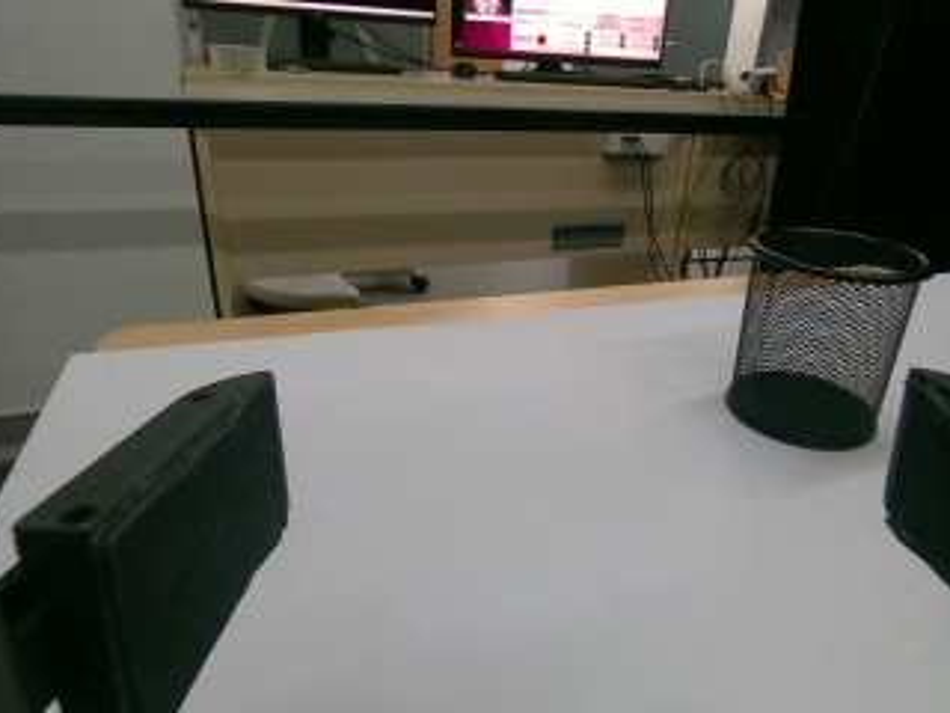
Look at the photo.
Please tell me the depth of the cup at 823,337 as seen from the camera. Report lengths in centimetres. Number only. 31.6
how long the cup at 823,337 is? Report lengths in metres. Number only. 0.125
